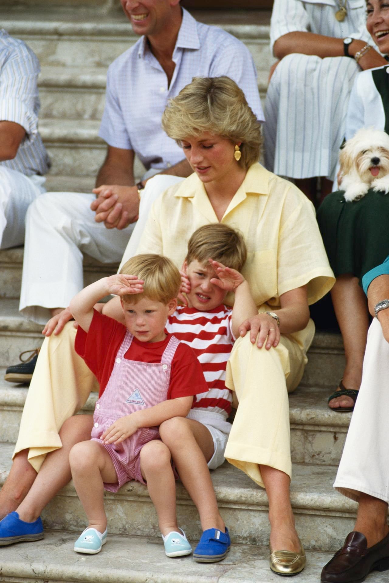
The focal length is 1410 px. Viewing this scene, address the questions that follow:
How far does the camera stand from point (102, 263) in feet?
19.4

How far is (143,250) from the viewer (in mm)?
4695

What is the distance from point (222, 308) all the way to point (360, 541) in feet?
3.87

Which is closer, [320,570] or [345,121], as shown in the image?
[320,570]

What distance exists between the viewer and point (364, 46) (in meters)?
5.77

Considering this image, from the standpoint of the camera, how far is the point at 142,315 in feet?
12.8

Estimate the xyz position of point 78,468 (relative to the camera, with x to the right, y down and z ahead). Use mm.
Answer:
(-304, 465, 3701)

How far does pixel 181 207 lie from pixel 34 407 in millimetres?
1037

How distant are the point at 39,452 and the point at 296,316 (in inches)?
34.7

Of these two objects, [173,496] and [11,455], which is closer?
[173,496]

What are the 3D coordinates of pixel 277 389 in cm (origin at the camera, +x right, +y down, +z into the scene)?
(22, 26, 374)

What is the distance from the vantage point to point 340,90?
5.74 m

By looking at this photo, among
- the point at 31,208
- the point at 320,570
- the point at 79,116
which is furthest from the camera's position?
the point at 79,116

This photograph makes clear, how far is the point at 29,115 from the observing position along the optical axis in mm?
5770

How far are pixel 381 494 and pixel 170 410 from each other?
2.07 feet

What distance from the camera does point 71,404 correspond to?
4.15 metres

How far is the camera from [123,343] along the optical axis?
13.3 ft

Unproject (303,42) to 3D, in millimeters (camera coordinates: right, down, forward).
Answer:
(458, -1045, 5937)

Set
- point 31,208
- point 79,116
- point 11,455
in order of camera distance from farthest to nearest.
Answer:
point 79,116 > point 31,208 > point 11,455

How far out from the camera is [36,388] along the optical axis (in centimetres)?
404

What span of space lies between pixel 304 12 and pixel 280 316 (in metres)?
2.35

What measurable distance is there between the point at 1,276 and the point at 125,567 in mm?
2667
